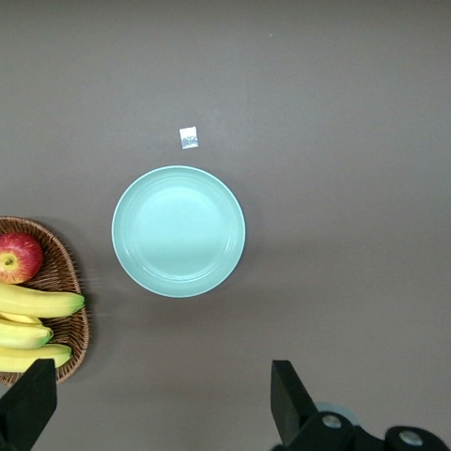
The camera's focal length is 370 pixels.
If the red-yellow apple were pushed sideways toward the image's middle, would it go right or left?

right

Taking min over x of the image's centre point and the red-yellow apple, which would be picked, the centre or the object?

the object

